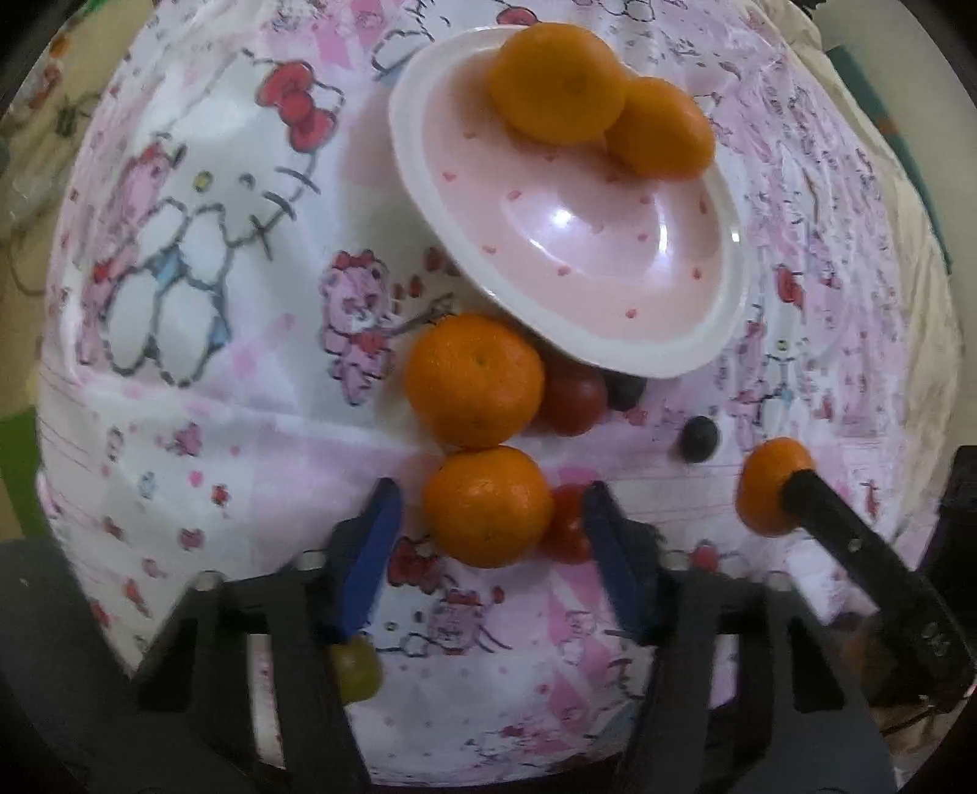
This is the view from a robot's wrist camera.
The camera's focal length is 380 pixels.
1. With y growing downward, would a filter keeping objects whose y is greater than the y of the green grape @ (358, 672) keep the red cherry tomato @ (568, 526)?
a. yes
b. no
b
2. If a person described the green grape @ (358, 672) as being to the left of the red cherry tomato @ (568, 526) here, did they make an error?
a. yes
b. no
b
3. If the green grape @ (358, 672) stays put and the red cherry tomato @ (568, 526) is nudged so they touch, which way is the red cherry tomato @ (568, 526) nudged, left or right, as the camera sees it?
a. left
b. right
a
